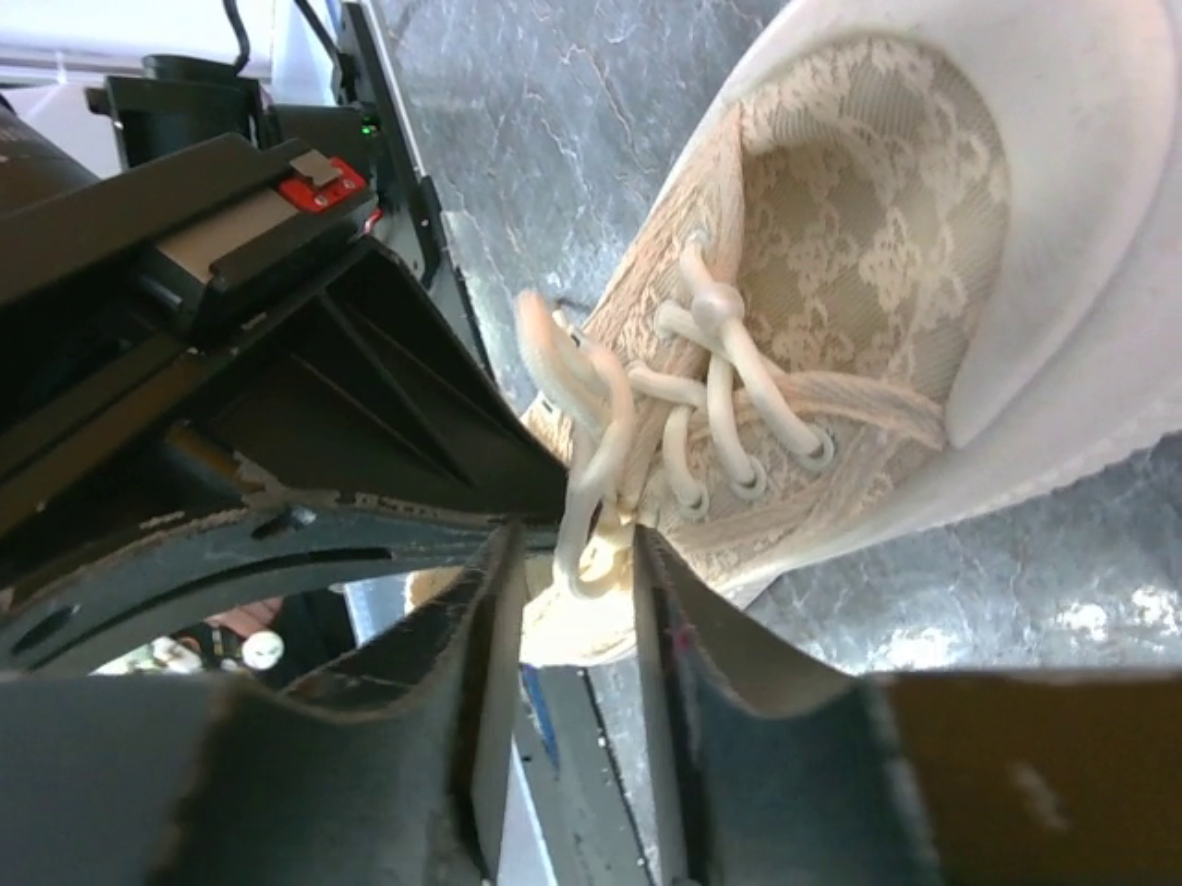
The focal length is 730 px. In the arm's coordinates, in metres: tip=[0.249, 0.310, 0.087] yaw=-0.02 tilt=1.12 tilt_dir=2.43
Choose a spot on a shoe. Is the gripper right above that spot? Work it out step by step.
Shoe: pixel (889, 314)
Spot straight below the gripper: (578, 545)
Offset right in the image ≈ 0.037 m
Offset up in the image ≈ 0.047 m
Image right, in the arm's axes = (cos(yaw), sin(yaw)) = (cos(-0.02), sin(-0.02)) = (1.000, -0.020)
Image up, in the arm's axes = (-sin(yaw), cos(yaw)) = (0.020, 1.000)
Move = offset right * image right + offset up * image up = 0.037 * (1.000, -0.020) + 0.047 * (0.020, 1.000) = (0.038, 0.046) m
Goal = tip + move = (0.249, 0.310) + (0.038, 0.046) = (0.287, 0.356) m
Distance to move = sqrt(0.038^2 + 0.046^2) = 0.060 m
Lined up (within 0.02 m)? 0.060 >= 0.02, so no
